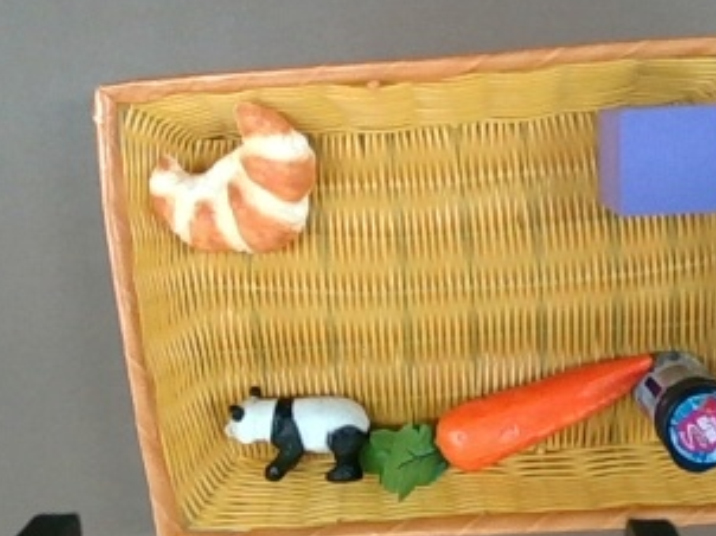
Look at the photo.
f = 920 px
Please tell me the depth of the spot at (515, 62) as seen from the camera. 512 millimeters
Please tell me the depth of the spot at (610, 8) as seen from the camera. 563 millimeters
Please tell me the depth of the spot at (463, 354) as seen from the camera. 595 millimeters
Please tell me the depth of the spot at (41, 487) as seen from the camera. 636 millimeters
